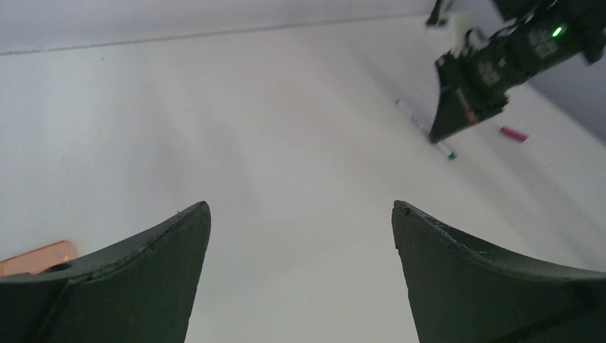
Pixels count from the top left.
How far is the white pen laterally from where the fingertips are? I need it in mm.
212 millimeters right
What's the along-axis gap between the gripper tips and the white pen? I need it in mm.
244 millimeters
